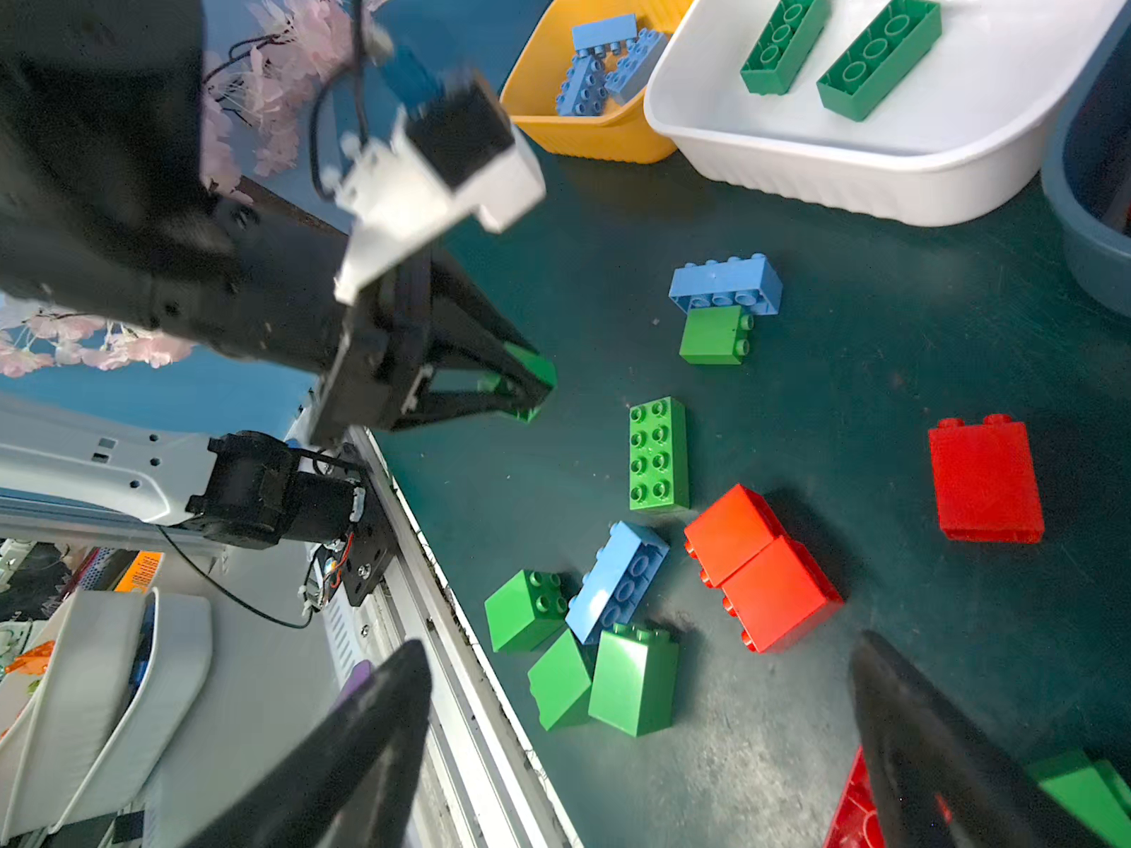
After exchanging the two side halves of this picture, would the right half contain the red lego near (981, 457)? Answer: no
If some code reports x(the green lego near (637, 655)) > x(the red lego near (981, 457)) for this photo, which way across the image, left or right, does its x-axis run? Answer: left
